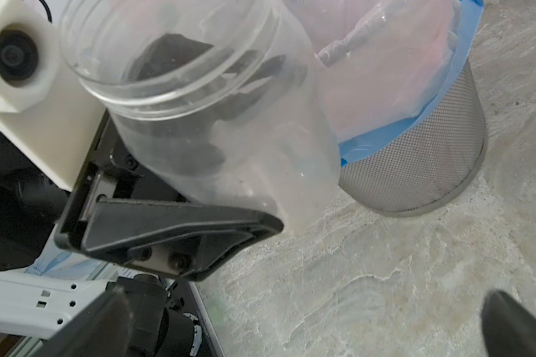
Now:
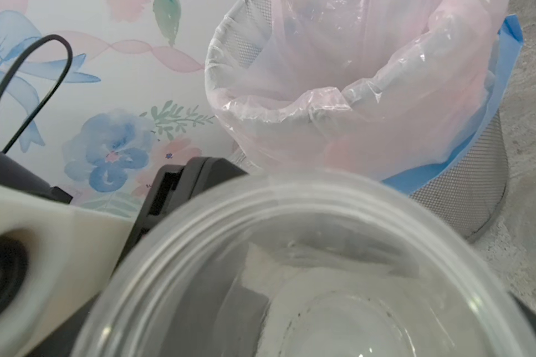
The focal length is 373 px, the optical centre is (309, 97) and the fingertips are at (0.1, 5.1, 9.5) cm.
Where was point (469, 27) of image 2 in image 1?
out of view
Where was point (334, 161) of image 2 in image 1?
[317, 118]
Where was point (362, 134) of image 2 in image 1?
[338, 91]
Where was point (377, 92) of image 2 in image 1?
[347, 52]
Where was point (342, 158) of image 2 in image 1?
[324, 116]
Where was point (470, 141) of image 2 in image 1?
[438, 96]
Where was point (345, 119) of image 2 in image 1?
[322, 78]
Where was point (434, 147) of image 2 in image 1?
[406, 102]
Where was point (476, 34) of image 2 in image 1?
out of view
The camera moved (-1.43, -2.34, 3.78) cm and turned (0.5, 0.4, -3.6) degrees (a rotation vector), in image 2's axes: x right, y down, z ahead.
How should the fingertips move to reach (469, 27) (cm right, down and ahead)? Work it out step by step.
Match in image 1: out of view, so can't triangulate
Depth ≈ 22.4 cm
Right of the camera ≈ 9.6 cm
Down from the camera ≈ -3.9 cm
Offset = (right, down, depth) - fingertips = (9.6, -3.9, 22.4) - (0.1, 5.1, 9.5) = (9.5, -9.0, 12.9) cm
Would closing now pinch that exact spot? no
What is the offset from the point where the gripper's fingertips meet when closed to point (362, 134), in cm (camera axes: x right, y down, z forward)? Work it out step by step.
Match in image 1: (338, 91)
Lens distortion: small, but non-square pixels can throw off triangulation
Depth ≈ 24.3 cm
Right of the camera ≈ 3.4 cm
Down from the camera ≈ 2.2 cm
Offset = (right, down, depth) - fingertips = (3.4, 2.2, 24.3) - (0.1, 5.1, 9.5) = (3.3, -2.9, 14.8) cm
Would closing now pinch that exact spot? no
